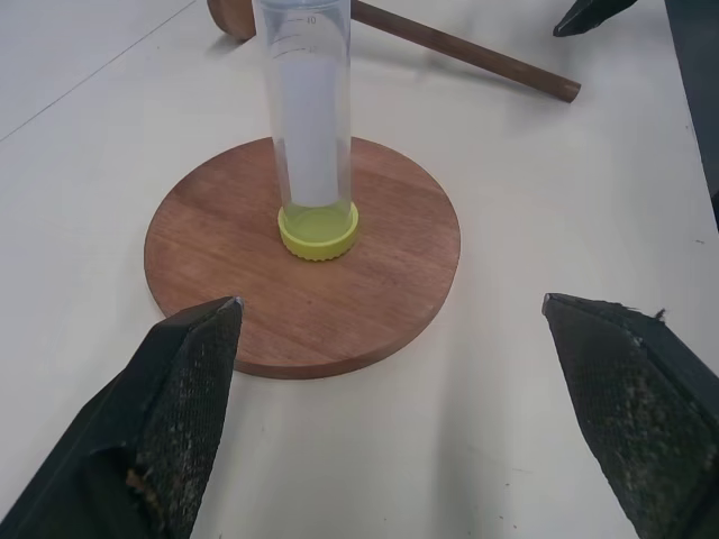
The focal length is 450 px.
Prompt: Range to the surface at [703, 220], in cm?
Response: It's roughly 22.7 cm from the lens.

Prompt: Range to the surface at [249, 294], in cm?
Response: It's roughly 18.1 cm from the lens.

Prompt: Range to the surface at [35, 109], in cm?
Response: It's roughly 28.9 cm from the lens.

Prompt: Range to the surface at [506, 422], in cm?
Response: It's roughly 16.2 cm from the lens.

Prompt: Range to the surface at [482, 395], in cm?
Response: It's roughly 16.8 cm from the lens.

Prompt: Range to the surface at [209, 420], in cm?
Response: It's roughly 7.9 cm from the lens.

